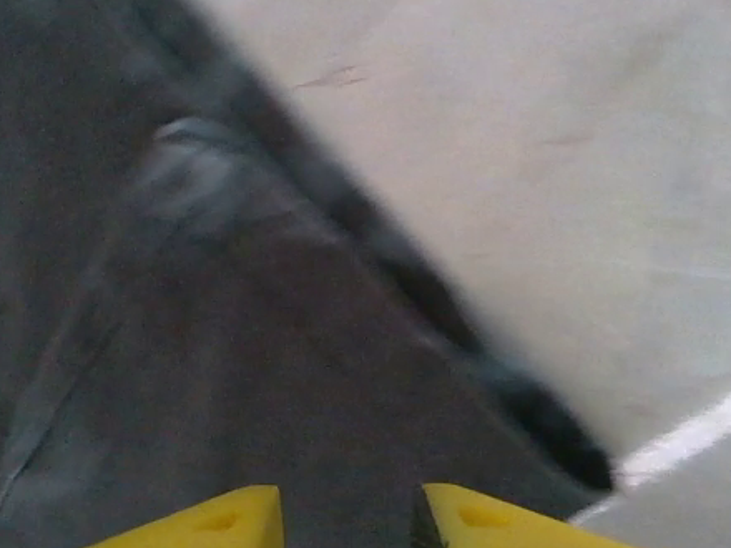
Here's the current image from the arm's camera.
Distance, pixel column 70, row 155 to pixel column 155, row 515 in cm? 11.6 cm.
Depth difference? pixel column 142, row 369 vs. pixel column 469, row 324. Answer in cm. 3.9 cm.
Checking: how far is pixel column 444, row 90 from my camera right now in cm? 14.2 cm.
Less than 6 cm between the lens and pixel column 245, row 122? Nope.
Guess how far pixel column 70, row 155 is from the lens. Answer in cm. 18.2 cm.
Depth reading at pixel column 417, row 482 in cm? 16.8 cm.
